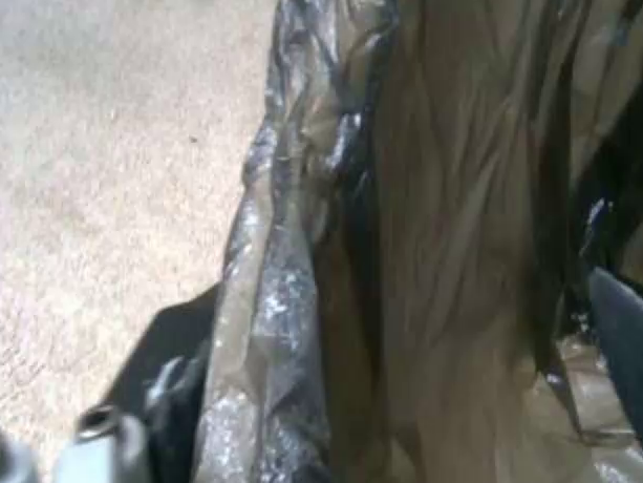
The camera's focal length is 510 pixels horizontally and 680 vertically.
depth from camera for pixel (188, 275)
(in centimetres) 36.6 centimeters
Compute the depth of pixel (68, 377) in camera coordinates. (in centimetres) 34.2 centimeters
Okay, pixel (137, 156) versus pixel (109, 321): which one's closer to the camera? pixel (109, 321)
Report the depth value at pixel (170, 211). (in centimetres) 39.0 centimeters
